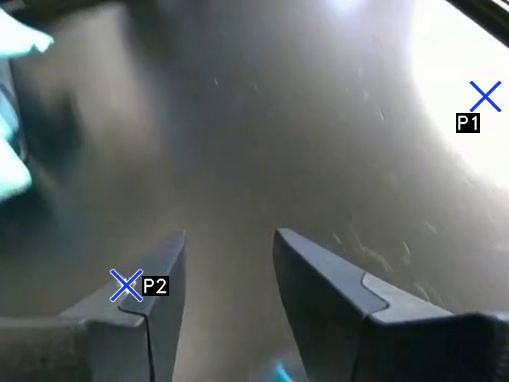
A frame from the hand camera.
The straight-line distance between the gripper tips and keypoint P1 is 36.3 centimeters.
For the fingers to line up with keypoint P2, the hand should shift 2.6 centimeters left.
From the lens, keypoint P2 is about 6.8 centimeters away.
